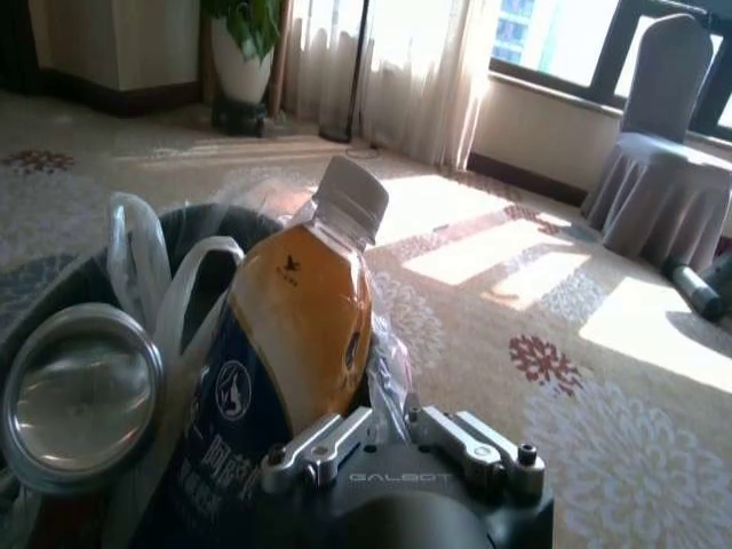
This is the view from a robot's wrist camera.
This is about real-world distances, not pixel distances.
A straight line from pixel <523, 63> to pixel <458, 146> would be fifty-nine centimetres long.
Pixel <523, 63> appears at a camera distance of two hundred thirty-eight centimetres.
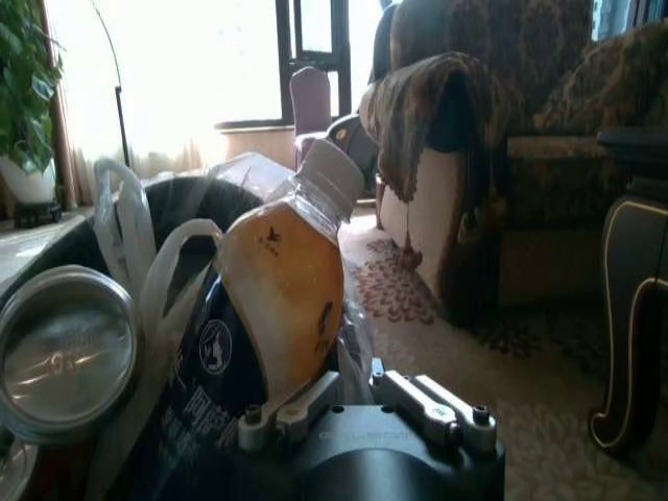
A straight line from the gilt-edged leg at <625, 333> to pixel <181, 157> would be three hundred forty centimetres long.
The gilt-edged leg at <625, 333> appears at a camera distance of sixty-five centimetres.
